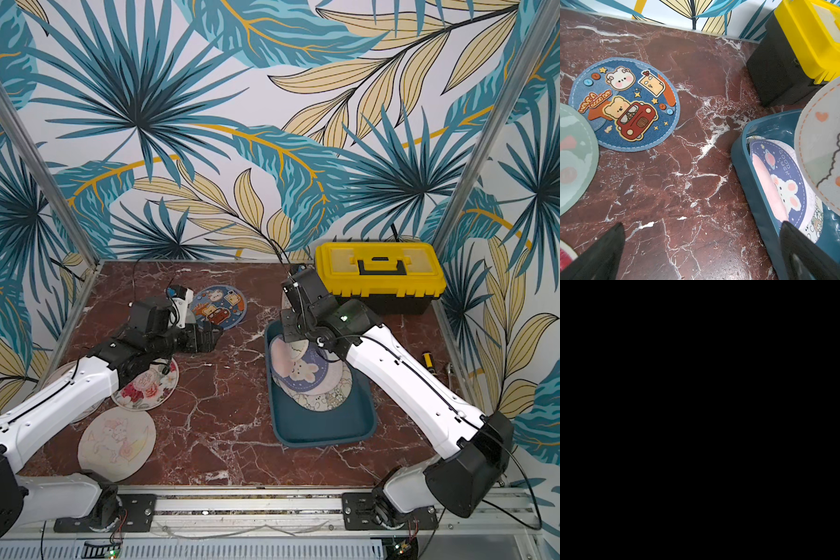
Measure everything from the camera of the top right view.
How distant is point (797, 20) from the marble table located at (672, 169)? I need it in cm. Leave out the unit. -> 36.1
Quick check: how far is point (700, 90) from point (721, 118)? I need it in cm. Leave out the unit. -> 7.7
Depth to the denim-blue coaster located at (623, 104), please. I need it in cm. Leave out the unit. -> 28.2
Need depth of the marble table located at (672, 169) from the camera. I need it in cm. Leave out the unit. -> 27.7
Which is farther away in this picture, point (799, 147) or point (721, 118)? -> point (721, 118)
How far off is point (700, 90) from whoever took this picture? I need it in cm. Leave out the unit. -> 36.0
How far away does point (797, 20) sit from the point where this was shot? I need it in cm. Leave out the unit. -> 30.4
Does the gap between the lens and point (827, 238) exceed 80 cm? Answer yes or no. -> no
